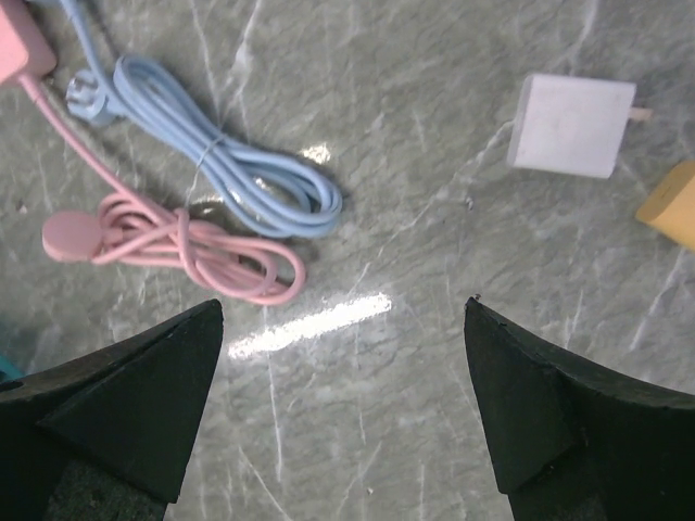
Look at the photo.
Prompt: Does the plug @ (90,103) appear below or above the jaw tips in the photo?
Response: In the photo, the plug @ (90,103) is above the jaw tips.

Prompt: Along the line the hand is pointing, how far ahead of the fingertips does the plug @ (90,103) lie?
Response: 19.2 centimetres forward.

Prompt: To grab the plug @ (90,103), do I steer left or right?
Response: It's left for the plug @ (90,103).

